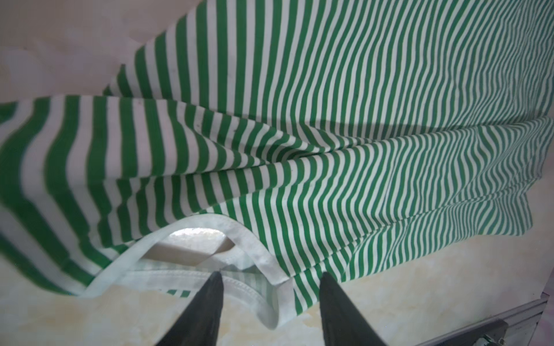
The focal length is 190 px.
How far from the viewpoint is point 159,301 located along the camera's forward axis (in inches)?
5.65

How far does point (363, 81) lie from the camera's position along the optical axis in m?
0.156

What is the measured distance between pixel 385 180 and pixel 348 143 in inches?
2.41

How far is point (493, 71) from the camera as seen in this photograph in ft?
0.658

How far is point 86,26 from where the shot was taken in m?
0.099

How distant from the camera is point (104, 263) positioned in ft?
0.360

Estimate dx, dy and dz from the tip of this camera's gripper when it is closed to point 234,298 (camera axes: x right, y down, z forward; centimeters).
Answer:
(-2.8, 4.3, 6.0)

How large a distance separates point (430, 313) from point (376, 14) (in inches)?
14.50

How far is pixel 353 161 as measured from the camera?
153mm

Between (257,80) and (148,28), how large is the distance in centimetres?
6.4

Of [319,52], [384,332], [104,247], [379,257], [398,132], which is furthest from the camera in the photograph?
[384,332]

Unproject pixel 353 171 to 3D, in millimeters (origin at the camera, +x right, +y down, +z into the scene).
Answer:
(68, -1, 159)

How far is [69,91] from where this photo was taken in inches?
4.01

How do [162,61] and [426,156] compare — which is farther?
[426,156]

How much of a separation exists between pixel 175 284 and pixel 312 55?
181mm

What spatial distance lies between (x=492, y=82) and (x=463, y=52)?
0.057m

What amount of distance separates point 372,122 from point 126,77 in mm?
178

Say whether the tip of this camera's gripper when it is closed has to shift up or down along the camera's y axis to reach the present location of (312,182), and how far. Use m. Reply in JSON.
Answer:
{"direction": "up", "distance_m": 0.044}

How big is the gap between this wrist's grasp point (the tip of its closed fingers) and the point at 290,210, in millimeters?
70

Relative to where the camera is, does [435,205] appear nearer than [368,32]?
No

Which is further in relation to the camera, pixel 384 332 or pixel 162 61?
pixel 384 332

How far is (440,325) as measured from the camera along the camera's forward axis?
0.995 feet

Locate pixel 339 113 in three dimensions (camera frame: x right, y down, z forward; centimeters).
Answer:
(5.5, -4.4, 15.6)

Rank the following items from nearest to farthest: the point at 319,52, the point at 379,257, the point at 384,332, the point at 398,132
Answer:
the point at 319,52
the point at 398,132
the point at 379,257
the point at 384,332

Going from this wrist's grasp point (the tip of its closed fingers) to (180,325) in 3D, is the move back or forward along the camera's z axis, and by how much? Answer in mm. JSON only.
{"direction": "back", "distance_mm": 31}

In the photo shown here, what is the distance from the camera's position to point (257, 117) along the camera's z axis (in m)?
0.133

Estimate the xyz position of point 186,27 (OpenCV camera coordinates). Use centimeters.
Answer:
(-4.6, -7.5, 10.7)
